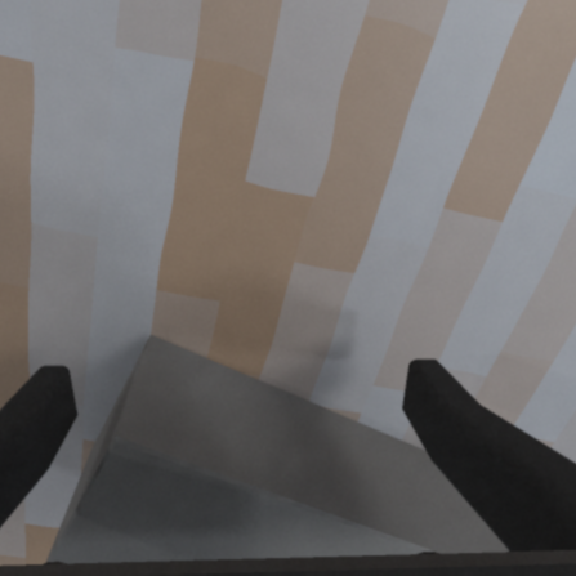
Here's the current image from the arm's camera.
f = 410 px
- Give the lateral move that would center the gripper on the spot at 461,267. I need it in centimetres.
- 5.8 centimetres to the right or so.
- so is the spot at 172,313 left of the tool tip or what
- yes
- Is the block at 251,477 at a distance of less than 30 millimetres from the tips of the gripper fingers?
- yes
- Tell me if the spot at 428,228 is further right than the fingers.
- yes
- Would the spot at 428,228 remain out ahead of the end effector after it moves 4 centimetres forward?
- no
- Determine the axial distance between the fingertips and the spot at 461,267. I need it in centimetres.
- 1.9 centimetres or so.
